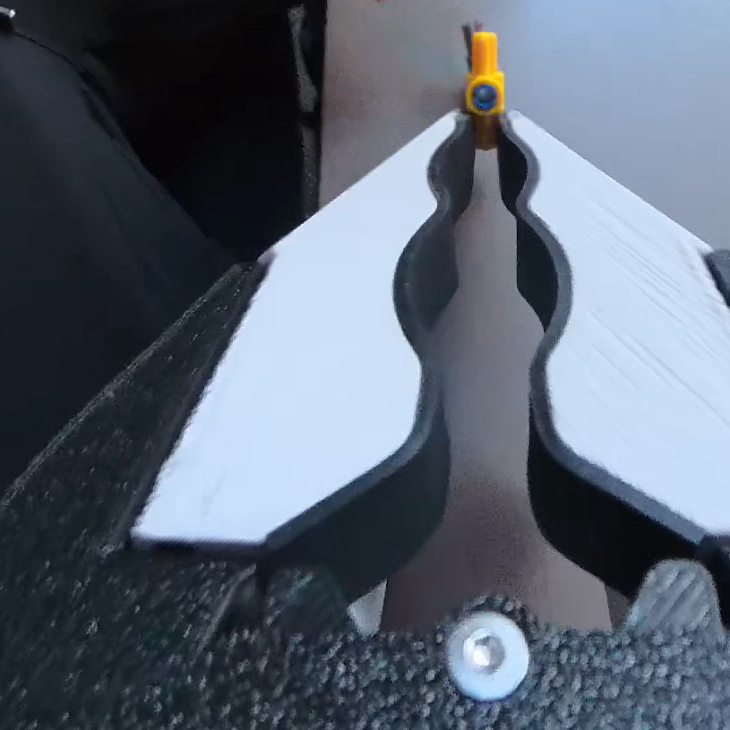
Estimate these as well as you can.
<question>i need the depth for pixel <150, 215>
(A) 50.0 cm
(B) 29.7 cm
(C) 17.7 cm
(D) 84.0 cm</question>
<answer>(B) 29.7 cm</answer>
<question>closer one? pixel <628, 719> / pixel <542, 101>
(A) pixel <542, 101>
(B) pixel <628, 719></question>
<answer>(B) pixel <628, 719></answer>
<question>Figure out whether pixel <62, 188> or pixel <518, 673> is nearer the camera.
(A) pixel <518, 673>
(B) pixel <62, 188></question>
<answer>(A) pixel <518, 673></answer>
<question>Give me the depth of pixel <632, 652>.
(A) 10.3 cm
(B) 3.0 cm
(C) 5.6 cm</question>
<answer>(C) 5.6 cm</answer>
